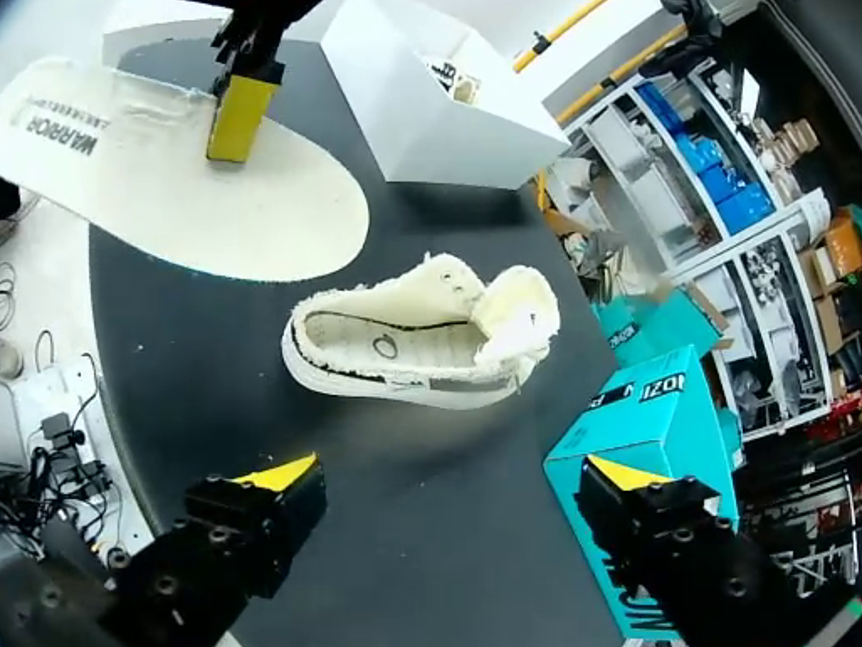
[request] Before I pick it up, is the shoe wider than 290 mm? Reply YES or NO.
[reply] NO
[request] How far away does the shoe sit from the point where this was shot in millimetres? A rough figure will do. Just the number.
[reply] 348
